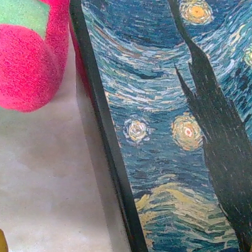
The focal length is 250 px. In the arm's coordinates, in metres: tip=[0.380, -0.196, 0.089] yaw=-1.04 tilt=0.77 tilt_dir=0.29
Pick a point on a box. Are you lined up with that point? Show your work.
Box: pixel (214, 125)
Where the gripper would land if lowered straight down: (130, 243)
Error right in the image ≈ 0.033 m
Error up in the image ≈ 0.047 m
Image right, in the arm's axes = (cos(yaw), sin(yaw)) = (cos(-1.04), sin(-1.04)) = (0.506, -0.862)
Image up, in the arm's axes = (-sin(yaw), cos(yaw)) = (0.862, 0.506)
Move = error right × image right + error up × image up = 0.033 × (0.506, -0.862) + 0.047 × (0.862, 0.506) = (0.057, -0.005) m
Target = tip + move = (0.380, -0.196) + (0.057, -0.005) = (0.437, -0.201) m
Length of the move = √(0.057² + (-0.005)²) = 0.057 m
Lined up (within 0.02 m)? 0.057 ≥ 0.02, so no
